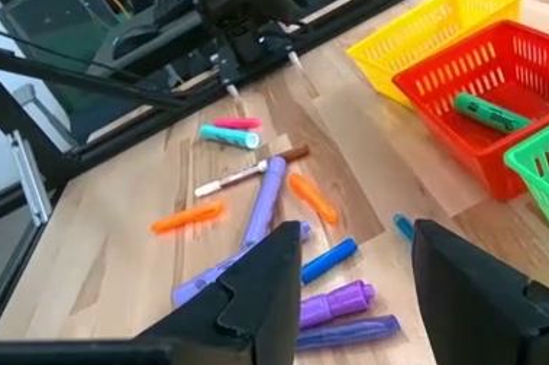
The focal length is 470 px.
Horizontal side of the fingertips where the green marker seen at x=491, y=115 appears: right
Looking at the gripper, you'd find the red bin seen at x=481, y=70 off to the right in this shot.
